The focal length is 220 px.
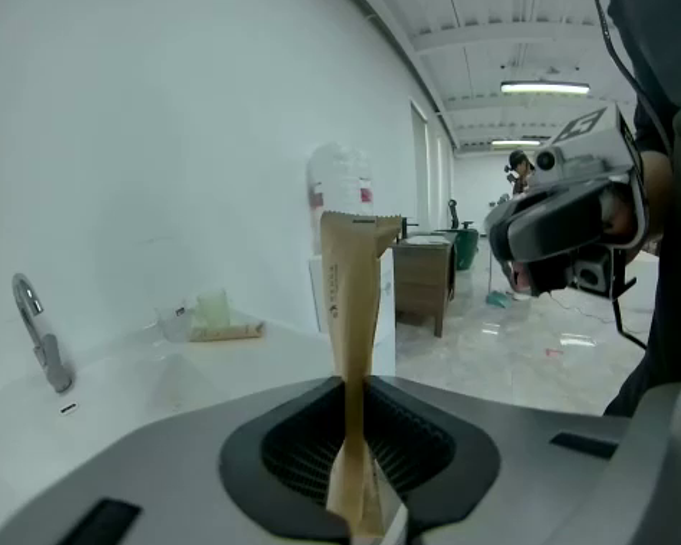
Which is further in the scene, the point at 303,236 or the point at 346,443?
the point at 303,236

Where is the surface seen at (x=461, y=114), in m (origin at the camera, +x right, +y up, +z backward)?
(2.255, 2.993, -3.186)

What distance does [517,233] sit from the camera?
0.097 metres

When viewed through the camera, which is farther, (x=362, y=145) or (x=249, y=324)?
(x=362, y=145)

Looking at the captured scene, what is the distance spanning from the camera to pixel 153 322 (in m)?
0.493

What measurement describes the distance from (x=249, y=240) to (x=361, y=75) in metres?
1.483

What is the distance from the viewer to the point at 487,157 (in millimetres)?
3760

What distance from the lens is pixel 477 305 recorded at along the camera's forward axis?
6.519ft

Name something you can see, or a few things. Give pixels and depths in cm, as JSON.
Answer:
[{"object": "tan packet", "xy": [354, 292], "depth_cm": 10.9}]

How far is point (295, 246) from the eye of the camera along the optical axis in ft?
3.077

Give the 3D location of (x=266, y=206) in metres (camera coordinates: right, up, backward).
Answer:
(-0.286, 0.254, -0.794)

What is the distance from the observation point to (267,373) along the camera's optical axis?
0.386 meters

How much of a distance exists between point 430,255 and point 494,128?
437.1 centimetres

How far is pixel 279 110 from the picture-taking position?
0.772m

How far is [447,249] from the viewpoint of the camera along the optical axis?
1402 mm

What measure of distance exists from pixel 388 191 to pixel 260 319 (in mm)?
1528

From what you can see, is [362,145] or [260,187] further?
[362,145]

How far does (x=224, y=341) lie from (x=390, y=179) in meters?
1.701
